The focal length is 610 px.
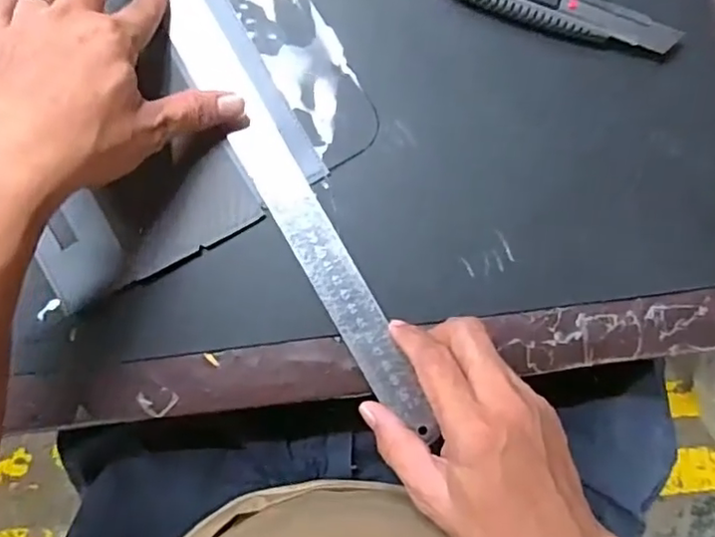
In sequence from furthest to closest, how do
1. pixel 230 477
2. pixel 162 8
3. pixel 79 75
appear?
pixel 230 477 > pixel 162 8 > pixel 79 75

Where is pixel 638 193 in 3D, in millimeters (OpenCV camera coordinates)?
(179, -48, 384)

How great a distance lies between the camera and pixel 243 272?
0.374m

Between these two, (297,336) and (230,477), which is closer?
(297,336)

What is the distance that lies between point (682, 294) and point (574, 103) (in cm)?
14.0

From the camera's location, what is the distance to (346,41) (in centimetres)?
38.2

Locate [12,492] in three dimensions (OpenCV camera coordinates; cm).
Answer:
(-63.0, 40.9, 114.3)

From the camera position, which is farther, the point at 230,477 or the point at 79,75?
the point at 230,477

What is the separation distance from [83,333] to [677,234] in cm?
37.0

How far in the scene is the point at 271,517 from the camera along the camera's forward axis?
388 mm

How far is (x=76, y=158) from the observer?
11.23 inches

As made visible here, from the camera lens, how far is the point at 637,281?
0.383m

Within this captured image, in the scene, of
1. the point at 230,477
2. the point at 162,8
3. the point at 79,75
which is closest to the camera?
the point at 79,75

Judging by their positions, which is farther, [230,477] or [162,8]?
[230,477]

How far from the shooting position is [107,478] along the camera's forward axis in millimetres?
433

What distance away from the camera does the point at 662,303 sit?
1.257 feet

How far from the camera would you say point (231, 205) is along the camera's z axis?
14.58 inches

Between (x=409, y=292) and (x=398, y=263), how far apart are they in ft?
0.062

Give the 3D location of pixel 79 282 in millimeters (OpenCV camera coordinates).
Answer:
(-164, 8, 365)

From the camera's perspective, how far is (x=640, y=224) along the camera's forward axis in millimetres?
383

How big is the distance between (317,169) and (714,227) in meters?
0.256

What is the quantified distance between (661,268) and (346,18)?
0.255 m

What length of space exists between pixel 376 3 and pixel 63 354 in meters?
0.286
